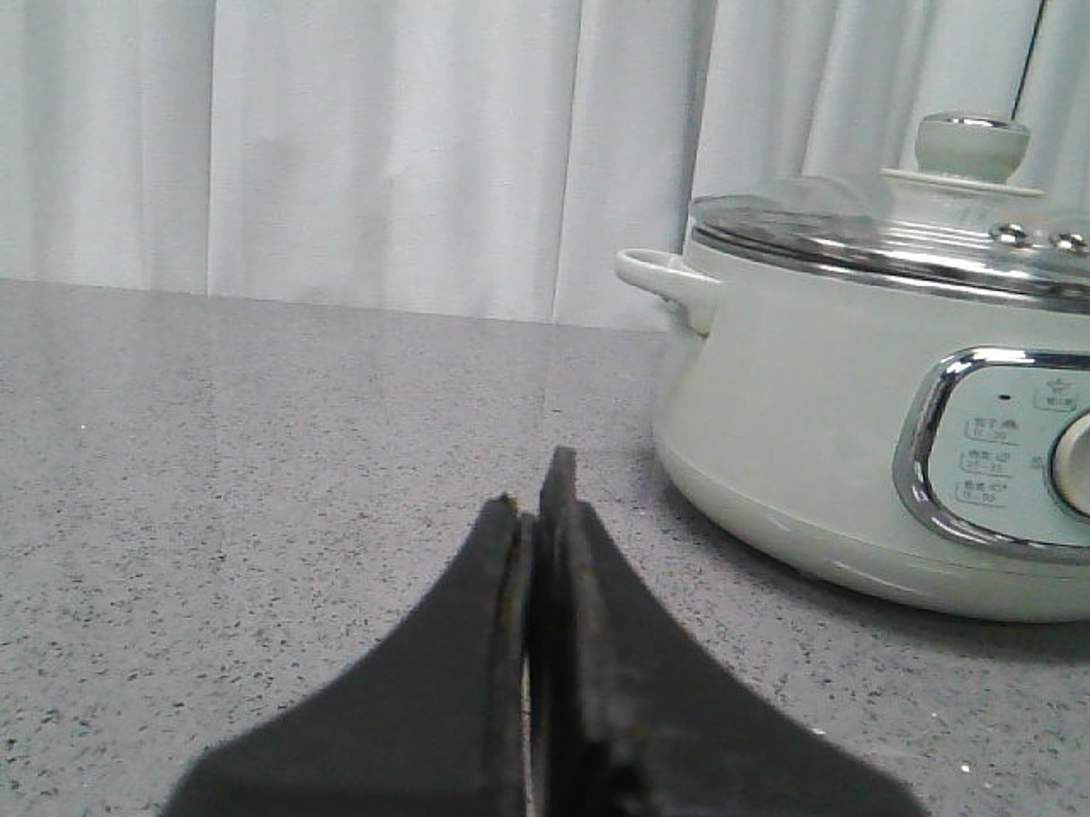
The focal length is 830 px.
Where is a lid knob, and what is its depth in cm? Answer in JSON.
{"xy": [959, 143], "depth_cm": 36.7}
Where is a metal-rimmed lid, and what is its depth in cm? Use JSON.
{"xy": [792, 228], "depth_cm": 33.2}
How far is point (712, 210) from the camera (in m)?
0.378
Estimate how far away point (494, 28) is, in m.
0.709
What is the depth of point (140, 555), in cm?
32.6
